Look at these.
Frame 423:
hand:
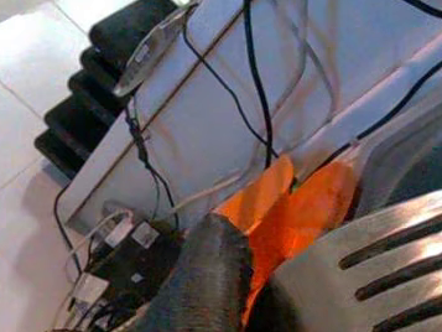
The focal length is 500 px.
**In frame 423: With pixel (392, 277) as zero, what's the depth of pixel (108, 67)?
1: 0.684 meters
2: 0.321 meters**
1: 0.684 meters

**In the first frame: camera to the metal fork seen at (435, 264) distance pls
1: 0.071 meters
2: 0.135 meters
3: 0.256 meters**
1: 0.071 meters

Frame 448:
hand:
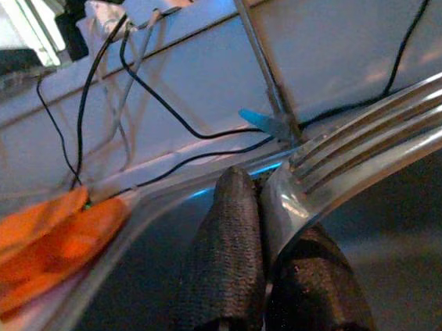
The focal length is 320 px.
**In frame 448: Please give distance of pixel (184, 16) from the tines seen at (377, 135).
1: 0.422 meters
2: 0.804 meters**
1: 0.422 meters

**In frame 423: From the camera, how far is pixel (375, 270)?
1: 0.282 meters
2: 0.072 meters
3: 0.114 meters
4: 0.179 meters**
2: 0.072 meters

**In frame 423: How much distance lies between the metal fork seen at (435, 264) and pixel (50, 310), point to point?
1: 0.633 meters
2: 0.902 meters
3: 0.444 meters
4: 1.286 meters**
2: 0.902 meters

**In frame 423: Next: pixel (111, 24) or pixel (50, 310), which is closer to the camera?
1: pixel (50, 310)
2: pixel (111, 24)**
2: pixel (111, 24)

